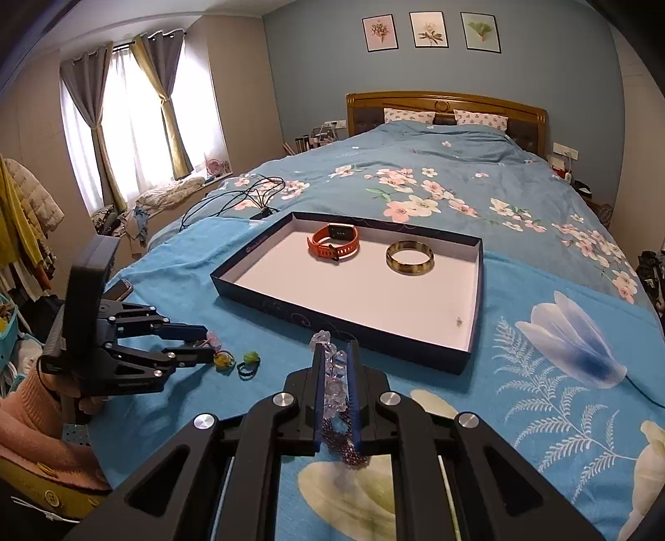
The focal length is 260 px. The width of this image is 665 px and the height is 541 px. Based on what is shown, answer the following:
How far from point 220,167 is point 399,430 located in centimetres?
278.8

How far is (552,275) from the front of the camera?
25.0 centimetres

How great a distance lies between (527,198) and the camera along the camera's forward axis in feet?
2.259

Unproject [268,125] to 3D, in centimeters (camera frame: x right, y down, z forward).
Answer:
(-73.6, -183.3, 239.2)

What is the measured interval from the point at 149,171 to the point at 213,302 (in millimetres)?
2492

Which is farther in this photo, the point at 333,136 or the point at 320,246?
the point at 333,136

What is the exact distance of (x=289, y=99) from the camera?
2.255 meters

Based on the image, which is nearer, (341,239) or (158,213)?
(341,239)

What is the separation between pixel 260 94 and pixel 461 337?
303.0 cm

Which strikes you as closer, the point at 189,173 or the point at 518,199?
the point at 518,199

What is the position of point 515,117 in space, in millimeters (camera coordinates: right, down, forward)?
(1401, -1316, 1248)

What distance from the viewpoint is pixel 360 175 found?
73.0cm

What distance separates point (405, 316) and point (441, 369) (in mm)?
68

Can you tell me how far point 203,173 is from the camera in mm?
2237

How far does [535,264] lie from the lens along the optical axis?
395 mm

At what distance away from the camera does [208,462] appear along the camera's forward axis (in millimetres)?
53

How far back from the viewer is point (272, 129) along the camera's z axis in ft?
8.056
